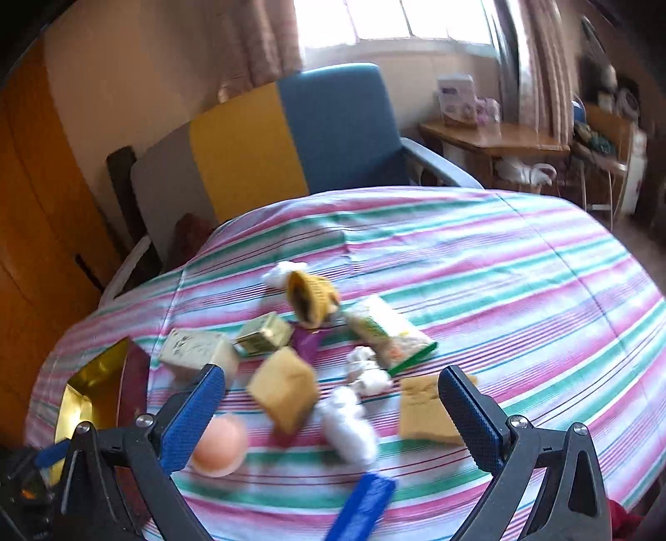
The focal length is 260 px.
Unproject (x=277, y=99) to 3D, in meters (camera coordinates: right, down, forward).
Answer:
(-0.191, -0.674, 0.698)

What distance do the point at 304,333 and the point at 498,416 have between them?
0.22m

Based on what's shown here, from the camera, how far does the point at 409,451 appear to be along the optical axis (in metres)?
0.18

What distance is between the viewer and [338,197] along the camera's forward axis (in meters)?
0.44

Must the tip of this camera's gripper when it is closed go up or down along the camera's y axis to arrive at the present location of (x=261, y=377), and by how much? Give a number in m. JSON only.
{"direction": "down", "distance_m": 0.036}

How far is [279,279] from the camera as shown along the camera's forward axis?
36.2 centimetres

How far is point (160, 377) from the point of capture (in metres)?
0.30

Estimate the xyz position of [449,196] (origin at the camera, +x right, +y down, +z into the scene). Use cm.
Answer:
(22.8, -18.3, 43.1)

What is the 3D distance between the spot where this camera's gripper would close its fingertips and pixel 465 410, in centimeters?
7.0

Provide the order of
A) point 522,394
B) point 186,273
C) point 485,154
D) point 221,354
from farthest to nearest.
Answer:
point 485,154 > point 186,273 > point 221,354 > point 522,394

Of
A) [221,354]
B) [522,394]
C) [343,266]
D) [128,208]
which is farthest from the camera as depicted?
[128,208]

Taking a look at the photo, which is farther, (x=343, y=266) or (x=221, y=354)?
(x=343, y=266)

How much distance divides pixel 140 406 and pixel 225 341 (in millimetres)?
179

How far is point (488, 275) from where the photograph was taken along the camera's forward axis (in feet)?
0.97

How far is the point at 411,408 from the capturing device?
0.618 ft

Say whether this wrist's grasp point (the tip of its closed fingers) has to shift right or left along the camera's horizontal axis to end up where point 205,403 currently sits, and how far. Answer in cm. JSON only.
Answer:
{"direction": "left", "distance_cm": 5.3}

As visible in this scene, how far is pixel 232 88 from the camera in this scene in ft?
2.53

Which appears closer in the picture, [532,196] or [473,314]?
[473,314]

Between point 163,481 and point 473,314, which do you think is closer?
point 163,481

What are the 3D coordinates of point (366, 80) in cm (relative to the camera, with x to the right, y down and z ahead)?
(12.4, -74.8, 67.2)

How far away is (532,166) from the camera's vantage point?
642 mm

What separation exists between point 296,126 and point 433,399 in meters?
0.89

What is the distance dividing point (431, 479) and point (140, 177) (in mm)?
1300

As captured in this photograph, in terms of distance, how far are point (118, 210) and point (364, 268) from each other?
1554 millimetres

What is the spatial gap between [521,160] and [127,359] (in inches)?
48.65

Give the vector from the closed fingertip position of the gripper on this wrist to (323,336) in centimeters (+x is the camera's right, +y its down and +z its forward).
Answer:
(-1.0, 1.4, 15.6)

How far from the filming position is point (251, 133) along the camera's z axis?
75.0 centimetres
